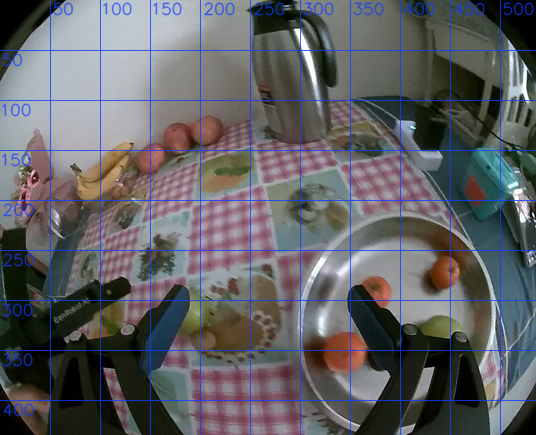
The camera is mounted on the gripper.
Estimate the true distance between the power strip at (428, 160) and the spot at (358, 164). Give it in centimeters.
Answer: 12.5 cm.
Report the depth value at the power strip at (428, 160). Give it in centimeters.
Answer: 23.7 cm.
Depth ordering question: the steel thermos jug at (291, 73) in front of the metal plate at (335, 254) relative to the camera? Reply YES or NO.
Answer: NO.
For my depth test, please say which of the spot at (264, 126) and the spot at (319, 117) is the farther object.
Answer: The spot at (264, 126).
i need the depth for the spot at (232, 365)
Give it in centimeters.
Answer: 18.4 cm.
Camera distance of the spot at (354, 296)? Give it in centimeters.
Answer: 9.9 cm.
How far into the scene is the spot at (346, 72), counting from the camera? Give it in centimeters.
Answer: 36.0 cm.
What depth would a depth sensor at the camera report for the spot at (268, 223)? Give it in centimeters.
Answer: 27.0 cm.
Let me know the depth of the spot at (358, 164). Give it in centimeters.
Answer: 28.9 cm.
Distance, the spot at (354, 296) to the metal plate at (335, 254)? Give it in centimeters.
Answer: 10.3 cm.
